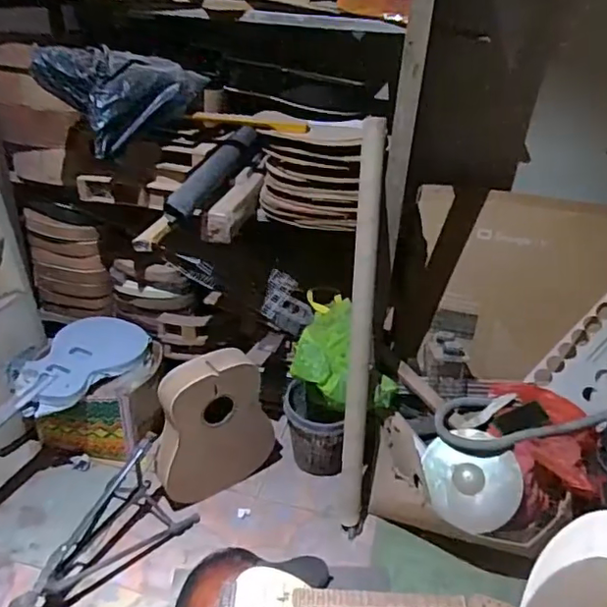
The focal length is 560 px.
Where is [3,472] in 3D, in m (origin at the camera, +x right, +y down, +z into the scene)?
(-1.025, 0.579, 1.921)

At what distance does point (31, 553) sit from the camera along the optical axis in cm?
164.8

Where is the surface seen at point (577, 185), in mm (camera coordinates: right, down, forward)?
(940, -407, 1932)

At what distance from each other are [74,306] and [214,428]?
32.27 inches

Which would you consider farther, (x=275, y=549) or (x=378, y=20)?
(x=275, y=549)

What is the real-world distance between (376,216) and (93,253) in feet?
3.64

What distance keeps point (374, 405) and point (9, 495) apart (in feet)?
4.04

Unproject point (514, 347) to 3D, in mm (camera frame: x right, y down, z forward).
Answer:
(742, 154, 1979)

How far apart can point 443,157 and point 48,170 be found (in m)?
1.32

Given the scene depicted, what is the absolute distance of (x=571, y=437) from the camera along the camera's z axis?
1.74 metres

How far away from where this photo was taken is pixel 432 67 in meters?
1.85

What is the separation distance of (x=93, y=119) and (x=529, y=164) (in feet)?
4.59

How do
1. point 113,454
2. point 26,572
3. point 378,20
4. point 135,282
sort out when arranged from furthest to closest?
point 135,282
point 113,454
point 26,572
point 378,20

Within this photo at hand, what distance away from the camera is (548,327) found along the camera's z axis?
6.435ft

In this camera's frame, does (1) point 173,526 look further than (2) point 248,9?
Yes

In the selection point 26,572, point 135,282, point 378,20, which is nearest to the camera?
point 378,20

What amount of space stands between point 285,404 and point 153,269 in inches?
26.45

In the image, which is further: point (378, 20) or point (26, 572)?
point (26, 572)

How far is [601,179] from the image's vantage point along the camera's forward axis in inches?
74.85

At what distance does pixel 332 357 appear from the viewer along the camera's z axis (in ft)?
5.80

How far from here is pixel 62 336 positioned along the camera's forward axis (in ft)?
6.19

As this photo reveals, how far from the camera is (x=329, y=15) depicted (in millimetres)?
1460

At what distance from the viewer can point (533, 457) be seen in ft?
5.34
